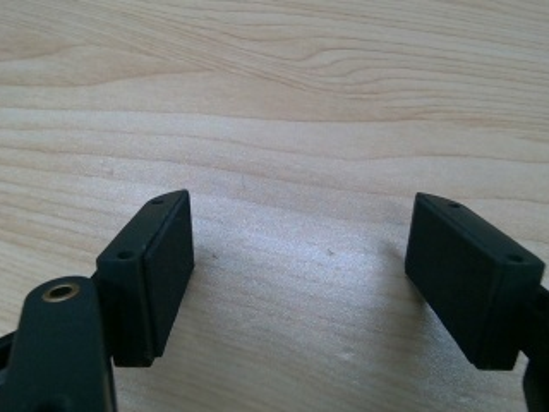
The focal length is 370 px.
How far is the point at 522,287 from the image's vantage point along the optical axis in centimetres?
6.6

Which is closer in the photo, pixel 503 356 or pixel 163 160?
pixel 503 356

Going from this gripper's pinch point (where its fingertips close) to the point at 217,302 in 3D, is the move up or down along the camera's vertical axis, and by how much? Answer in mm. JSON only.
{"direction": "down", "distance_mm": 18}

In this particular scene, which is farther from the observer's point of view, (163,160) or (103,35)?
(103,35)

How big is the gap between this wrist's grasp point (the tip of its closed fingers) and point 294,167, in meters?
0.03

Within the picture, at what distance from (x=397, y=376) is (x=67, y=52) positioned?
0.17 m

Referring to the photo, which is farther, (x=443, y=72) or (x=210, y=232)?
(x=443, y=72)

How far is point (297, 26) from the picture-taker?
160mm

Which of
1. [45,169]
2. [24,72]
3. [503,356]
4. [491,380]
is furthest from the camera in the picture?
[24,72]

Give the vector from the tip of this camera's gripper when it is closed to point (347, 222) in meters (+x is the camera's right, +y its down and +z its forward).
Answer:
(0.015, -0.003, 0.004)

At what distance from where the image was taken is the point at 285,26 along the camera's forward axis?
0.16 m

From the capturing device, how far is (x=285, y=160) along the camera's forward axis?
127 mm

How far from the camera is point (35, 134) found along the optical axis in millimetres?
128

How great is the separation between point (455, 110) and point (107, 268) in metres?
0.13

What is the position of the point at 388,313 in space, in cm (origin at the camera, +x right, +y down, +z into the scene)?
(3.2, 3.0, 10.4)

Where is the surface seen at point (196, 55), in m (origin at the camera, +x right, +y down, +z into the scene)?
(-0.032, -0.061, 0.149)

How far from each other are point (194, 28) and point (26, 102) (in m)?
0.07

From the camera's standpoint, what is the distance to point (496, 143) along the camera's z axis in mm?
134

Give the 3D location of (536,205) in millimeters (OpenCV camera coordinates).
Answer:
(86, 0, 123)

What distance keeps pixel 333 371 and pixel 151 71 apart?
125mm

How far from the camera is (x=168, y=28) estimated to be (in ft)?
0.52

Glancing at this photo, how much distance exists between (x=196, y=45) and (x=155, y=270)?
0.11 metres

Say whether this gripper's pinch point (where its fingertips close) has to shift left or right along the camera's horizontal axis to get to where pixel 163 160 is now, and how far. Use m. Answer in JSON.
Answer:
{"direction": "left", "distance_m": 0.045}

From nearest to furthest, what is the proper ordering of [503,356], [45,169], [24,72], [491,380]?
[503,356] < [491,380] < [45,169] < [24,72]

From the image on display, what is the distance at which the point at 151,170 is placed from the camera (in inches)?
4.83

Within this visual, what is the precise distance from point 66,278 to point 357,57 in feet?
0.44

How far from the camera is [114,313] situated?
6.8cm
